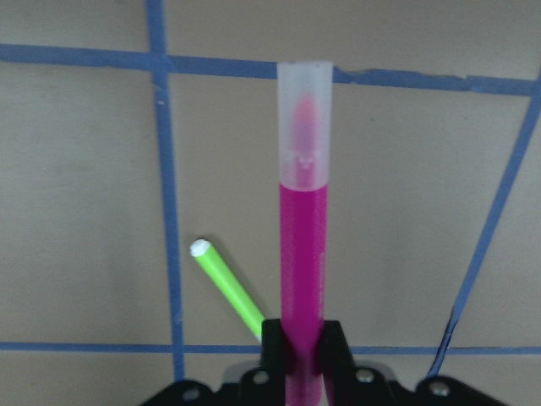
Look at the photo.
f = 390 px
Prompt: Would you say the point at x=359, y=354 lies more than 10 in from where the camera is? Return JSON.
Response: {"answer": true}

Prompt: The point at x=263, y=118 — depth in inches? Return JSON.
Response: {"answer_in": 9.8}

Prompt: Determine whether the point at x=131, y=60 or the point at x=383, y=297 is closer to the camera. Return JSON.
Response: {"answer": "point at x=131, y=60"}

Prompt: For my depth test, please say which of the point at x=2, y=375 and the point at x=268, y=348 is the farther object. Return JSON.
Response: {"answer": "point at x=2, y=375"}

